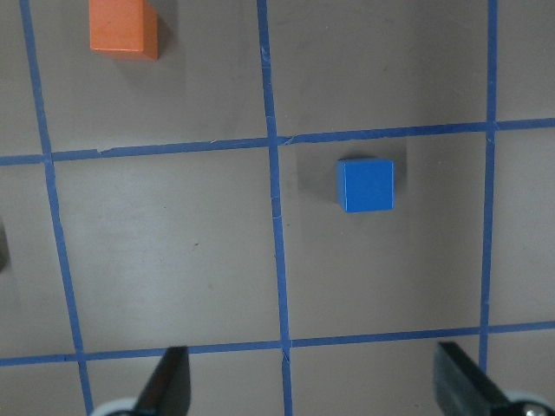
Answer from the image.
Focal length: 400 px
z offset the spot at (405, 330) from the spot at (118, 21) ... 110mm.
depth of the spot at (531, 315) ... 475mm.
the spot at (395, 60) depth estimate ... 421mm.
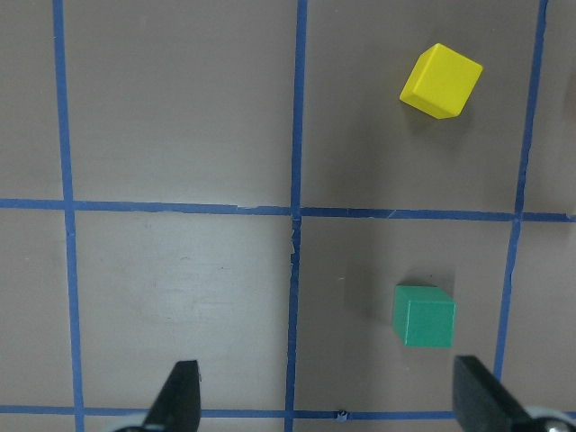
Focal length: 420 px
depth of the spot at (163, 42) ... 417mm.
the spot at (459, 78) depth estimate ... 384mm.
